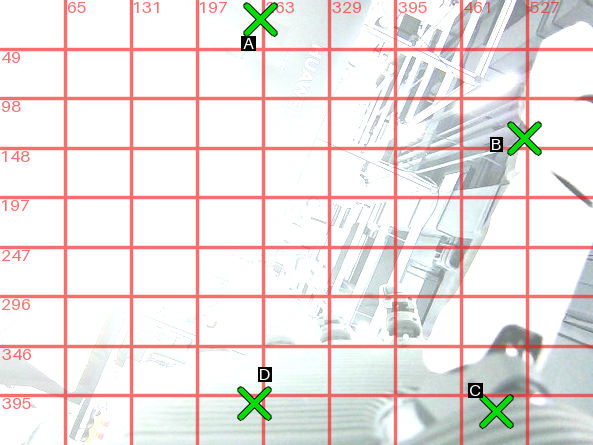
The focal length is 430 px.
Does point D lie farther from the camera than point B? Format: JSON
{"value": false}

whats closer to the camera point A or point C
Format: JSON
{"value": "point C"}

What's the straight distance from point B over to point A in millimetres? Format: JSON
{"value_mm": 610}

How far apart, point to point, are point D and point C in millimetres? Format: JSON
{"value_mm": 44}

